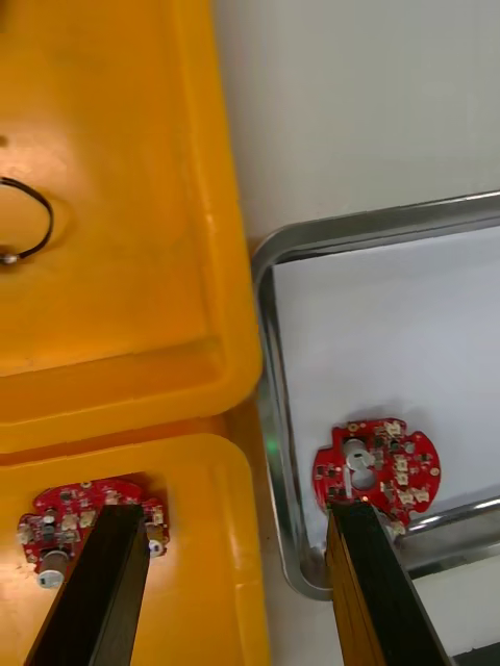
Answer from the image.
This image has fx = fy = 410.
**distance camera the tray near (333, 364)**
27.5 centimetres

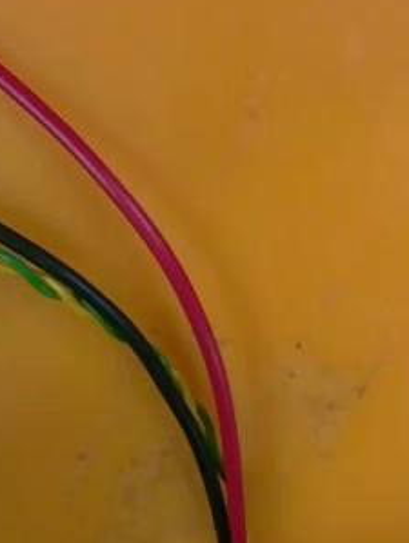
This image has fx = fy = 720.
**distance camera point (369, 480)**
8.5 centimetres

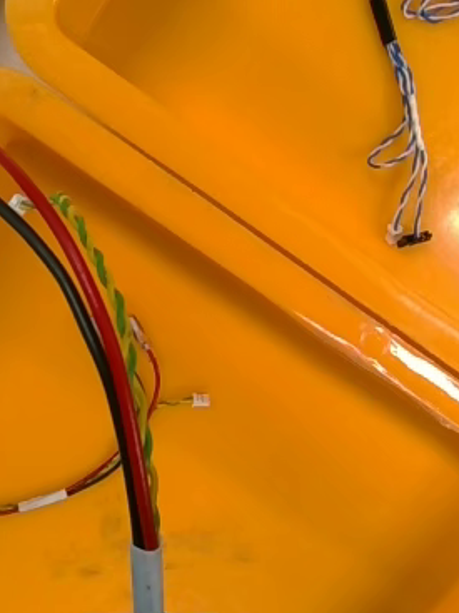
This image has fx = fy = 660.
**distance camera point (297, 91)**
28.0 centimetres

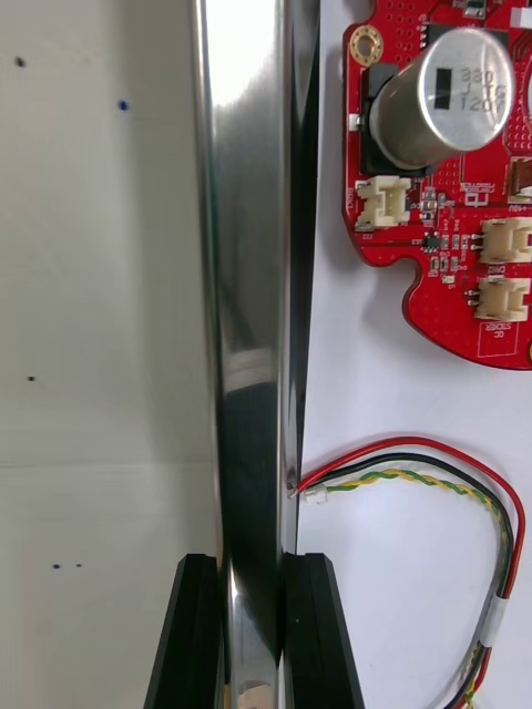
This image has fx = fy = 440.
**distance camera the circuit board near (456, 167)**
9.7 centimetres

